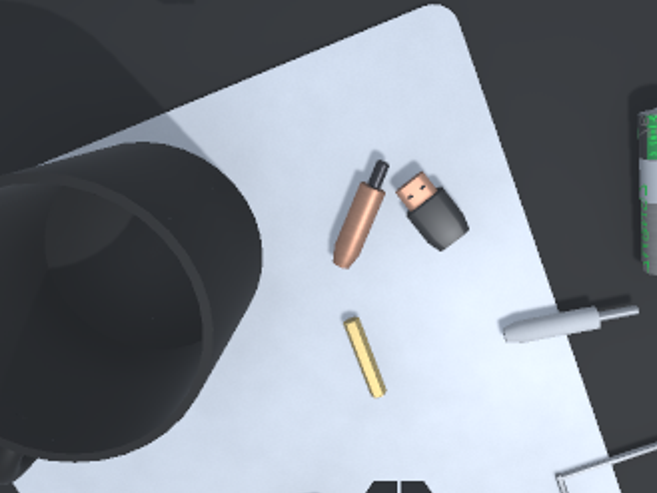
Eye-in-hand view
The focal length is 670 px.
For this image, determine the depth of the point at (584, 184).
10.6 inches.
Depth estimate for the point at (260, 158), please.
10.8 inches.
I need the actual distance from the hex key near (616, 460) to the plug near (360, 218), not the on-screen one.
6.4 inches.
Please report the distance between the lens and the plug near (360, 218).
10.5 inches.
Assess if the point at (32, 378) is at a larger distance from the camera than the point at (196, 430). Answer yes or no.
No.
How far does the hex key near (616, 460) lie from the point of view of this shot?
11.5 inches.
